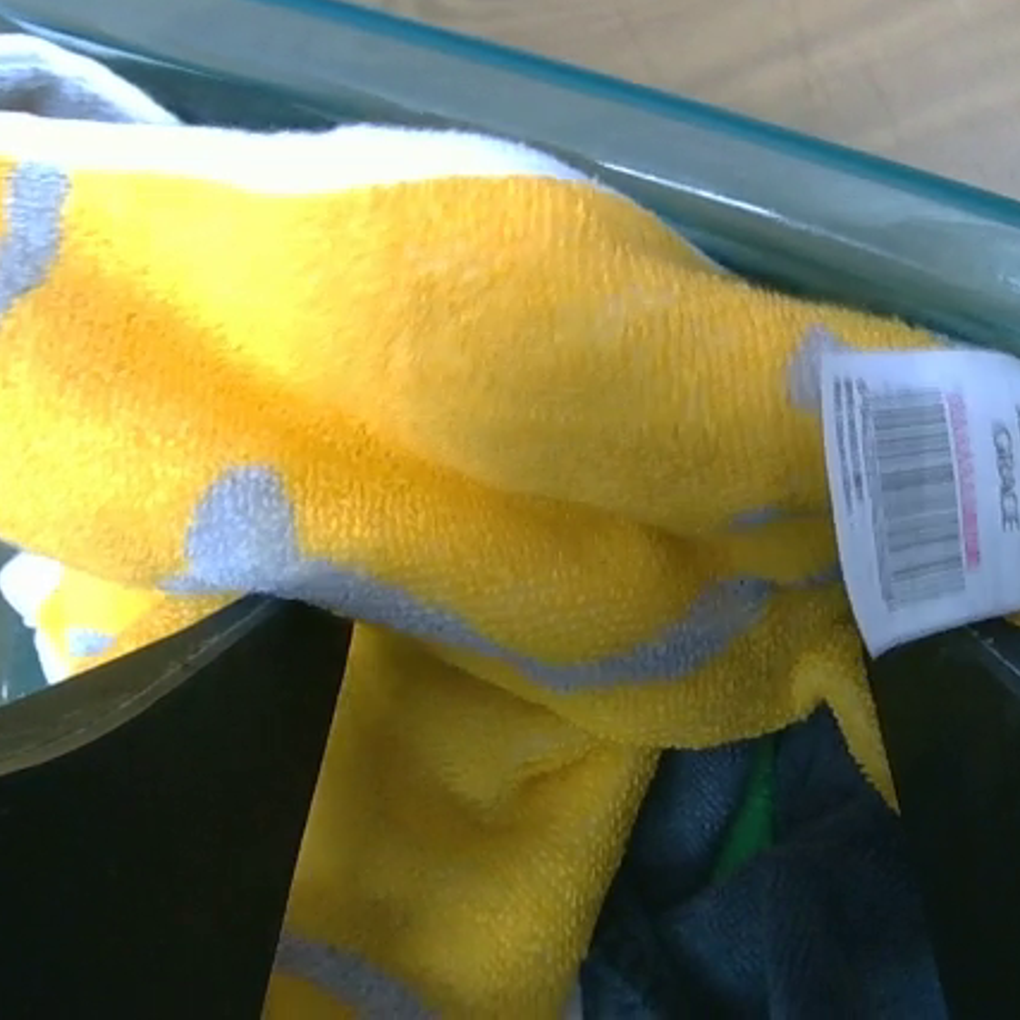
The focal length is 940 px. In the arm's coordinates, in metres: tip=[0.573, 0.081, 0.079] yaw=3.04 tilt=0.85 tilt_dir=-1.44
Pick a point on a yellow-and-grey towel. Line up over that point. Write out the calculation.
Yellow-and-grey towel: pixel (469, 402)
Where the gripper would land: (601, 575)
Offset right in the image ≈ -0.002 m
Offset up in the image ≈ 0.027 m
Image right, in the arm's axes = (cos(yaw), sin(yaw)) = (cos(3.04), sin(3.04)) = (-0.995, 0.101)
Image up, in the arm's axes = (-sin(yaw), cos(yaw)) = (-0.101, -0.995)
Move = offset right * image right + offset up * image up = -0.002 * (-0.995, 0.101) + 0.027 * (-0.101, -0.995) = (-0.001, -0.027) m
Goal = tip + move = (0.573, 0.081) + (-0.001, -0.027) = (0.572, 0.054) m
Length of the move = sqrt((-0.001)^2 + (-0.027)^2) = 0.027 m
Already lined up (within 0.02 m)? 0.027 >= 0.02, so no
